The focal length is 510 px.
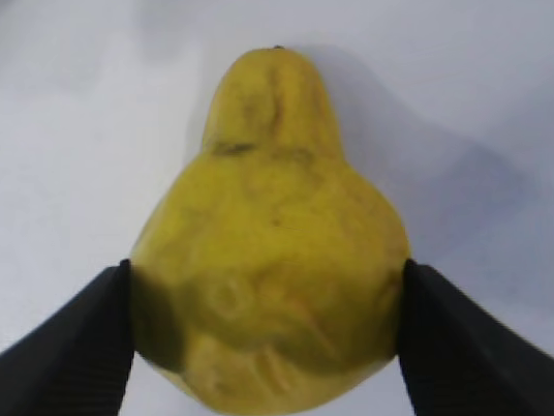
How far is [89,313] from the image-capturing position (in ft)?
0.31

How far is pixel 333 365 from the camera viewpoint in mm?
103

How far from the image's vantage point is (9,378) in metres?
0.07

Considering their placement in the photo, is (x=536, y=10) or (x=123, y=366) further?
(x=536, y=10)

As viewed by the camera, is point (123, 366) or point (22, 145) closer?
point (123, 366)

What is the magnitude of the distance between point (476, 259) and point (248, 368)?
4.42 inches

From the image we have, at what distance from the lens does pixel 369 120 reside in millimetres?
162

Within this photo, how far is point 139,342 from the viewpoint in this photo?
113 millimetres

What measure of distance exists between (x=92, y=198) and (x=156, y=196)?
0.02 metres

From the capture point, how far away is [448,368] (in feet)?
0.31

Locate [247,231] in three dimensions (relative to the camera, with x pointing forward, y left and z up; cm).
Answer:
(10.2, 0.6, -0.5)

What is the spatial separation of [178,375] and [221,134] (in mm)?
55

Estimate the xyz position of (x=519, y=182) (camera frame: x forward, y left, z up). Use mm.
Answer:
(174, -82, 9)

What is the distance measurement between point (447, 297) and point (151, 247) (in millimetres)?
61

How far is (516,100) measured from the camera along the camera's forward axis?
0.542ft

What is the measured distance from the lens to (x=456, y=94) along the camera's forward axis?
16.3 cm

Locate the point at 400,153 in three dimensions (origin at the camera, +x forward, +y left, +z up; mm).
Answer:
(166, -40, 18)

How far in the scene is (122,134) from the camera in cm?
15.2

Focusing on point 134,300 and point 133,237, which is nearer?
point 134,300

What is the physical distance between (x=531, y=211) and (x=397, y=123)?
5.9cm
